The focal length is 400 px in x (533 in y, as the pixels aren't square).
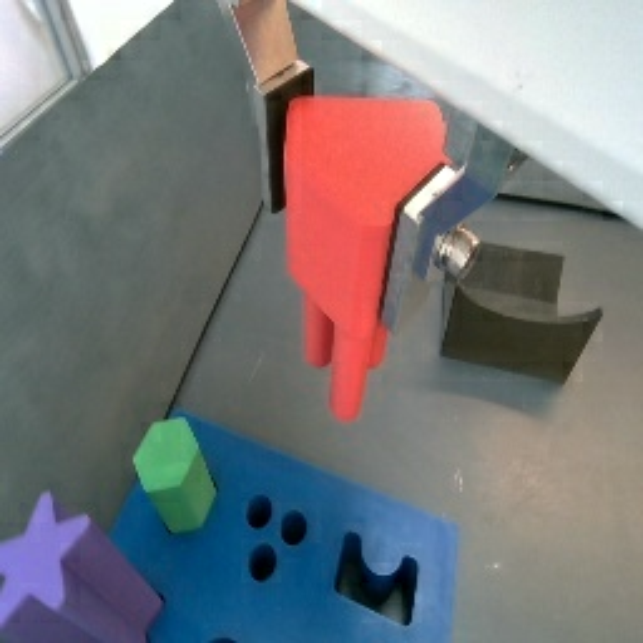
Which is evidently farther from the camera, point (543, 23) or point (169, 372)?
point (169, 372)

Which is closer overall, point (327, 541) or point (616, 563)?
point (327, 541)

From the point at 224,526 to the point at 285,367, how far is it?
0.501 feet

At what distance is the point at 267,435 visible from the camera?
1.203 feet

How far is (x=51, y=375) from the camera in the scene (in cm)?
31.2

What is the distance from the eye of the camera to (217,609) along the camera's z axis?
248mm

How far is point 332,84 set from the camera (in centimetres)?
57.0

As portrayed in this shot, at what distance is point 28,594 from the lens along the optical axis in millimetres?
163

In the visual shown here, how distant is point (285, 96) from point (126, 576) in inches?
7.89

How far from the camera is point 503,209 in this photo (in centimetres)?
52.4

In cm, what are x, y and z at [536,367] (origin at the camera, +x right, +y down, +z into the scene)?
(21.6, 3.2, 37.9)

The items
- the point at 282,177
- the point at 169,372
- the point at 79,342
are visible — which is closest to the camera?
the point at 282,177

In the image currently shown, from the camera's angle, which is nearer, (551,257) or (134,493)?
(134,493)

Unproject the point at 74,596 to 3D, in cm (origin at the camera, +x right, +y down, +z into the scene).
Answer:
(-10.4, 8.9, 17.0)

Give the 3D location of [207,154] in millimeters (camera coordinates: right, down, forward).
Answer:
(-133, -159, 488)

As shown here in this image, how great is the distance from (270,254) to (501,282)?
0.27 m

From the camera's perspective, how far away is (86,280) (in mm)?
349

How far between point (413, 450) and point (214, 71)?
0.45 m

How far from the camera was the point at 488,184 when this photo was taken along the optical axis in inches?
3.78

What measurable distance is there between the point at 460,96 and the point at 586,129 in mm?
22

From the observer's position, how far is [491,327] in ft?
1.20

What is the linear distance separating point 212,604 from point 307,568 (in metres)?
0.06

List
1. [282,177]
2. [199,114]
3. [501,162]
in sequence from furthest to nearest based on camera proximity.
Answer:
[199,114] → [282,177] → [501,162]
